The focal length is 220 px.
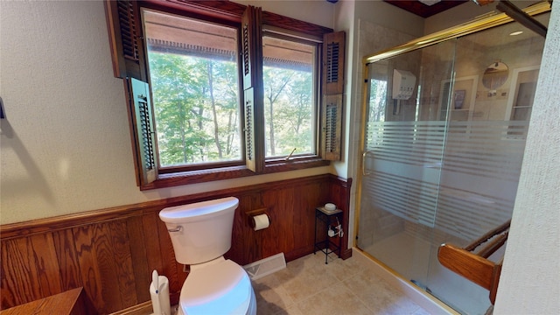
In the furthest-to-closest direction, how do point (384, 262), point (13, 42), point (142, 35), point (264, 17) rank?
point (384, 262) > point (264, 17) > point (142, 35) > point (13, 42)

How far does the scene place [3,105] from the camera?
1037 mm

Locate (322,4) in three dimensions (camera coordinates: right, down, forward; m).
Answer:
(0.36, -1.28, 1.81)

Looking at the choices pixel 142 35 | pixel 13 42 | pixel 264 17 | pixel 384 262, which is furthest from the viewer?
pixel 384 262

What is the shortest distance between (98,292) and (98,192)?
63 cm

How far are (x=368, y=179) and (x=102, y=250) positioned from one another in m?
2.08

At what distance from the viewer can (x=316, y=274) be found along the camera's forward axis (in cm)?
186

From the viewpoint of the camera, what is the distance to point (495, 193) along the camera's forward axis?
168 centimetres

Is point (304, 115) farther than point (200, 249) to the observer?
Yes

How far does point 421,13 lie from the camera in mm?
2145

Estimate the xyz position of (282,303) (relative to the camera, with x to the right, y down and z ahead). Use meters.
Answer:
(0.02, 1.06, 1.57)

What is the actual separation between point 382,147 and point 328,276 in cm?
122

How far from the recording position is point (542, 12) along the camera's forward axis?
98 cm

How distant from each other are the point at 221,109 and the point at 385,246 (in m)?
1.98

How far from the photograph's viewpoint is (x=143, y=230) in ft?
4.57

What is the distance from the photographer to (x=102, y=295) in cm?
134

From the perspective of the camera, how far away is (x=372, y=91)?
1.92 meters

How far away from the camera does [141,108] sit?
1169mm

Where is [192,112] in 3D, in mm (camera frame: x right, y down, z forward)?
(-638, -327, 1566)

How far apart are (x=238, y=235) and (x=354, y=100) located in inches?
58.9

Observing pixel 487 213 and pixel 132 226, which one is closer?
pixel 132 226

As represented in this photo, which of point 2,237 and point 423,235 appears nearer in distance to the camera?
point 2,237

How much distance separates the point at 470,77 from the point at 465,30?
83 cm
